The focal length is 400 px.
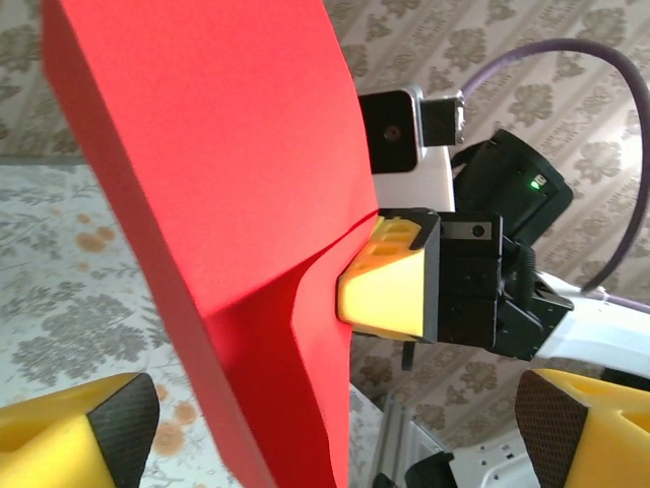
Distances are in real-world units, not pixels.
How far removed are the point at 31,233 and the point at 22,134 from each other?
20.6 cm

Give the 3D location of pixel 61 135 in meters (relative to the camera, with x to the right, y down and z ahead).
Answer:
(-0.458, -0.187, 0.672)

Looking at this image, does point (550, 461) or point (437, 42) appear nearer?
point (550, 461)

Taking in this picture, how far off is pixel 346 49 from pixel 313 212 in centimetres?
66.0

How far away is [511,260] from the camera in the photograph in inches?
10.86

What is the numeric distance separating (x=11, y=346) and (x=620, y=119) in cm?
85.4

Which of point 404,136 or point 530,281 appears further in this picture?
point 530,281

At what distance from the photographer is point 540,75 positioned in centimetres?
62.7

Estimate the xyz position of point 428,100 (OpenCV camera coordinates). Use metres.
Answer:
(0.049, -0.071, 0.194)

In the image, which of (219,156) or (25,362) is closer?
(219,156)

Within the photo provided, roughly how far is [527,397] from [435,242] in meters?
0.088

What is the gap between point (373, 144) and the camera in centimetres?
20.3

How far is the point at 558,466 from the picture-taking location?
0.078 metres

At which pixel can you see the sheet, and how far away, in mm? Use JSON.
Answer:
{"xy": [224, 173], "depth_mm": 100}

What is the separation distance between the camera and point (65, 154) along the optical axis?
702mm

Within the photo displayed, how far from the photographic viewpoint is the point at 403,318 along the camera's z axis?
14.8cm

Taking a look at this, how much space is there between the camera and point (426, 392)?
78.0 cm

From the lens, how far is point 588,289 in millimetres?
330
